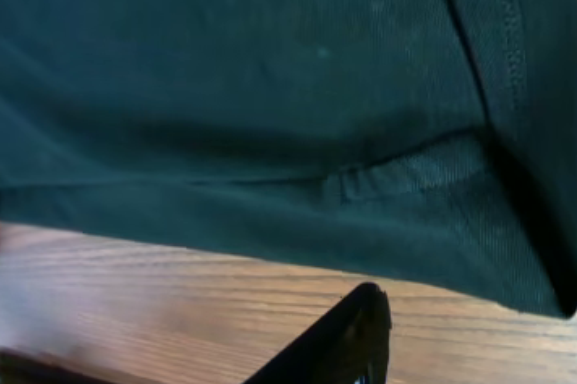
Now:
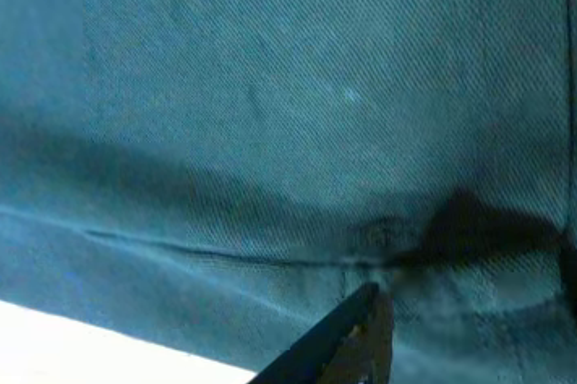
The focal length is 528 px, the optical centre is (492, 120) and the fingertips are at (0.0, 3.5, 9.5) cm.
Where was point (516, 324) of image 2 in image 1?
[457, 191]
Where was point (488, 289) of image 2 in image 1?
[436, 170]
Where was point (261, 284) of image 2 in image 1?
[295, 197]
